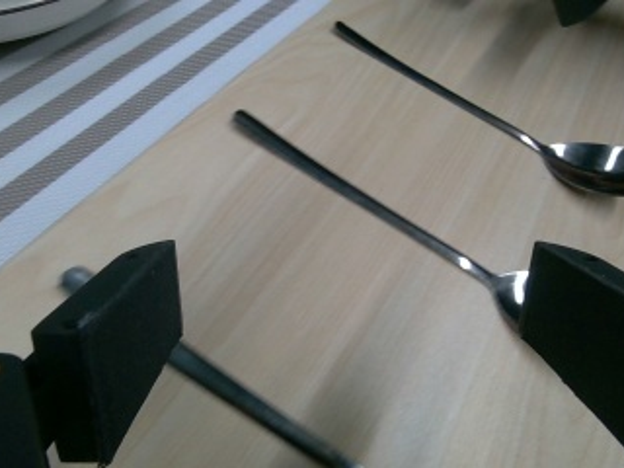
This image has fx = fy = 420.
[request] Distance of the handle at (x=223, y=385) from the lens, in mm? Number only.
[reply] 139
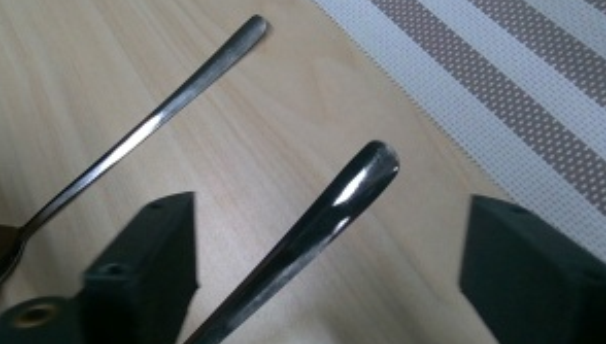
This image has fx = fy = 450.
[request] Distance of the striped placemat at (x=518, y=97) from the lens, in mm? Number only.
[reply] 142
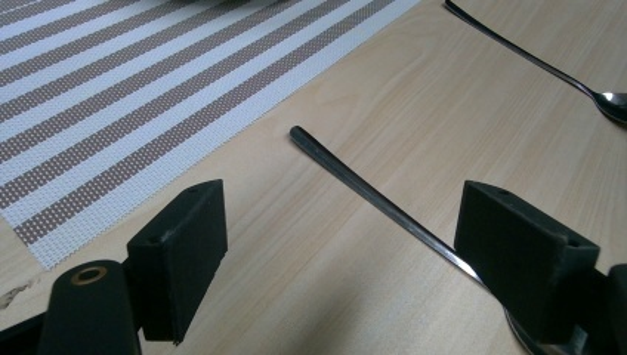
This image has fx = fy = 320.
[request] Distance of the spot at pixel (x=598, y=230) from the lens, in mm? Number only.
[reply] 178
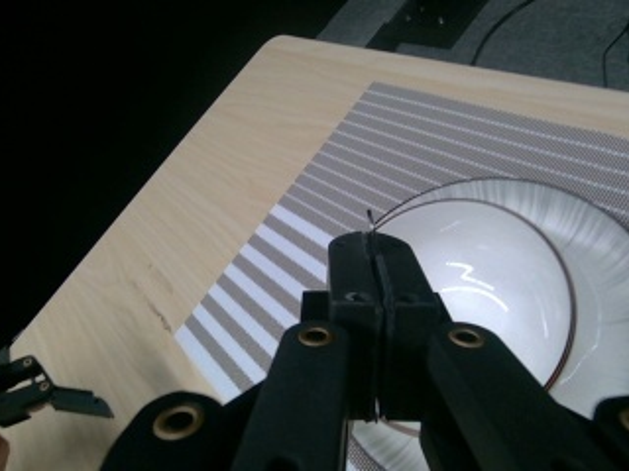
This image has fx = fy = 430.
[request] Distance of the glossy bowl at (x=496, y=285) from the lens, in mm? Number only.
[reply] 207
